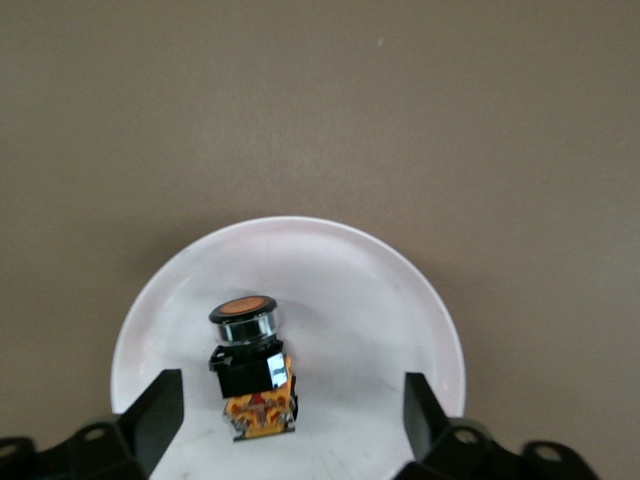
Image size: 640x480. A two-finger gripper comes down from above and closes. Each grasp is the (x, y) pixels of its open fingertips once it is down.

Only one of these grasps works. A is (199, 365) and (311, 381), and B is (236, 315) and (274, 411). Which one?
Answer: A

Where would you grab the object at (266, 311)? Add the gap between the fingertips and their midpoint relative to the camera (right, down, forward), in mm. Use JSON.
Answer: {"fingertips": [[202, 374], [308, 355]], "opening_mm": 58, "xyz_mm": [-36, 66, 207]}

